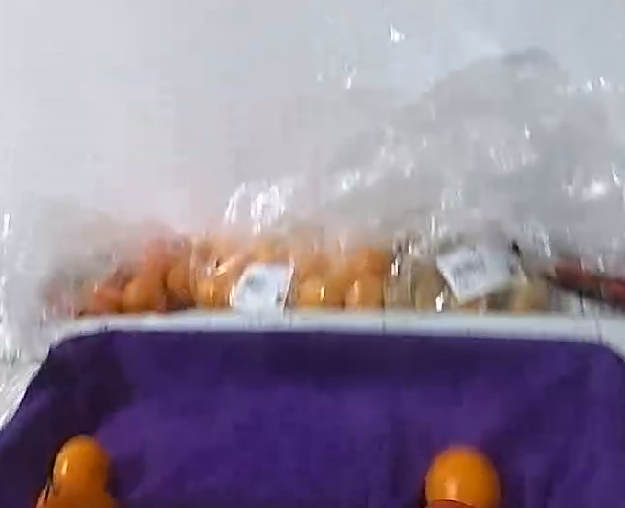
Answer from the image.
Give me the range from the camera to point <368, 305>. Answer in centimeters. 39.1 centimeters
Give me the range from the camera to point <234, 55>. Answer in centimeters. 49.0 centimeters
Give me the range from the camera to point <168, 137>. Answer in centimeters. 53.6 centimeters
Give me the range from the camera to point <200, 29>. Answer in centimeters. 49.1 centimeters
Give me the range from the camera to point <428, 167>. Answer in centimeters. 43.4 centimeters
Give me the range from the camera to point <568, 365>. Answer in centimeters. 26.5 centimeters
